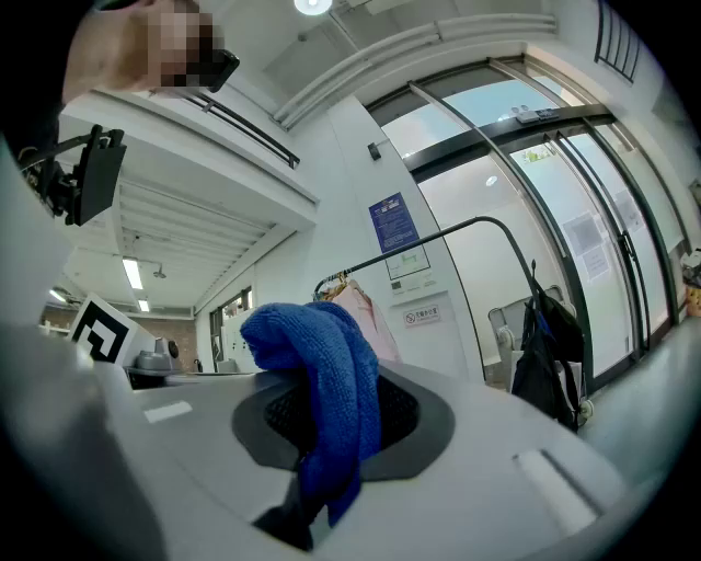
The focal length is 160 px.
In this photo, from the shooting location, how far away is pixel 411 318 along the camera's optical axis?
1.105m

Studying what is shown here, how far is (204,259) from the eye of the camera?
2.093 meters

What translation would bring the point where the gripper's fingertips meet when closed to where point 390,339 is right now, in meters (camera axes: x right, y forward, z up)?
(0.234, 0.789, -0.291)

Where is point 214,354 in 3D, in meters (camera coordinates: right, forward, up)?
(-3.767, 3.569, -2.097)

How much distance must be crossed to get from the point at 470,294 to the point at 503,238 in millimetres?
542

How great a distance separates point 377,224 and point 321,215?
68.5cm

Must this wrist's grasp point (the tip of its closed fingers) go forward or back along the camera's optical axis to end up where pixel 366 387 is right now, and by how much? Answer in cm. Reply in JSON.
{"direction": "back", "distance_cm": 3.3}

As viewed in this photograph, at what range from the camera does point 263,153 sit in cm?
113.9

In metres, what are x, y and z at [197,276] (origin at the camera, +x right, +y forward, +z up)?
(-2.909, 2.490, 0.038)

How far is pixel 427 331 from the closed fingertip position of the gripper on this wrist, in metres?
1.112

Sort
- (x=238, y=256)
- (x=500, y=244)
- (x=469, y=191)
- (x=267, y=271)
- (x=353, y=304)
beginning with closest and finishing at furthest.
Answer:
1. (x=353, y=304)
2. (x=500, y=244)
3. (x=469, y=191)
4. (x=267, y=271)
5. (x=238, y=256)

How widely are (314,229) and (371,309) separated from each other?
117.1 cm

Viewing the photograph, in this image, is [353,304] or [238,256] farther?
[238,256]

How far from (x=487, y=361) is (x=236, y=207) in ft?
8.010

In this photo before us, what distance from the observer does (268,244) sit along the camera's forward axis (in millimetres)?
2018

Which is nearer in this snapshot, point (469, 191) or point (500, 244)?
point (500, 244)

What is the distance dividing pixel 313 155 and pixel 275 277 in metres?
1.744

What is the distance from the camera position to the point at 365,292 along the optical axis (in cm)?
127.4

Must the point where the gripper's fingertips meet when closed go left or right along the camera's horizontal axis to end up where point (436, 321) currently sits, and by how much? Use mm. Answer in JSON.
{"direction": "right", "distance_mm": 580}

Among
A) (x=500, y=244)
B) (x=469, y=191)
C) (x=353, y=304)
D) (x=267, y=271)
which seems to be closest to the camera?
(x=353, y=304)

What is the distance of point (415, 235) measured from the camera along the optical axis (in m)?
1.121

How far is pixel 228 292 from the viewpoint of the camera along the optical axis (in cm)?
288.8

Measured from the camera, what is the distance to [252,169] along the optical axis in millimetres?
1116

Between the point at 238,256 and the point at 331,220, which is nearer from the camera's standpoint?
the point at 331,220

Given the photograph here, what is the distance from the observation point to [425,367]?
100.7cm

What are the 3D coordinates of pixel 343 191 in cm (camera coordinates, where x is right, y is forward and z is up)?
(-7.2, 154.6, 87.8)

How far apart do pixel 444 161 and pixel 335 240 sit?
4.536 ft
